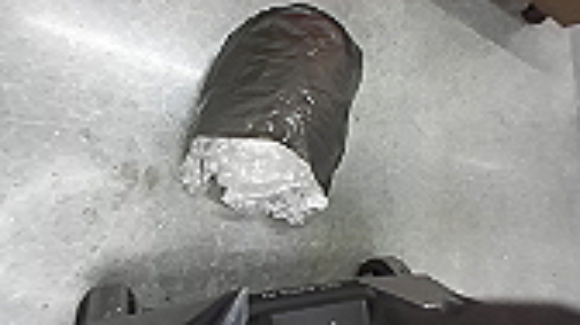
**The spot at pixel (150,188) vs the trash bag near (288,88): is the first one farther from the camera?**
yes

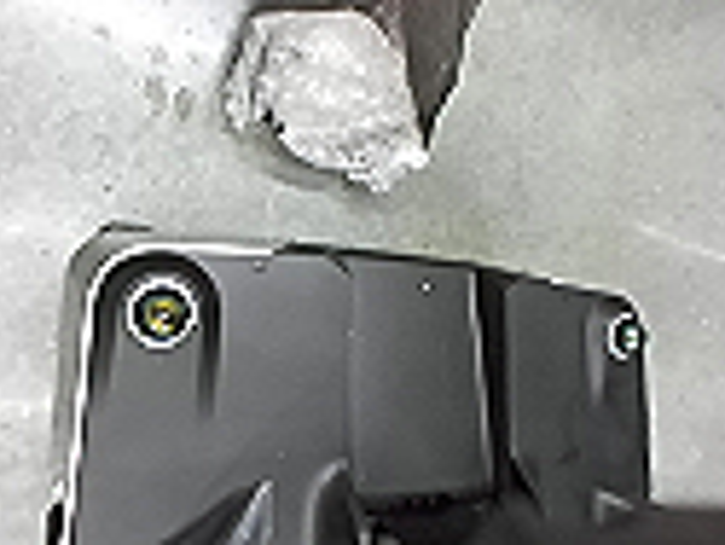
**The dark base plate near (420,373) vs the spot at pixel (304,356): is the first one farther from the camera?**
yes

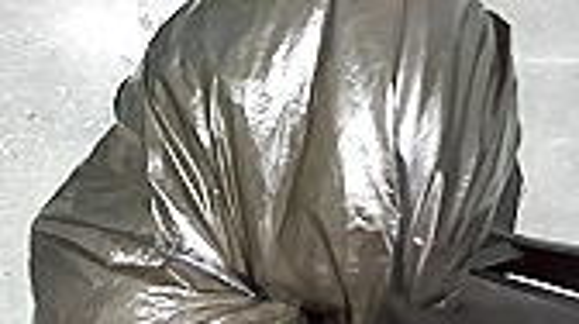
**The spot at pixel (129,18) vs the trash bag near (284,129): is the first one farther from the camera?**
yes

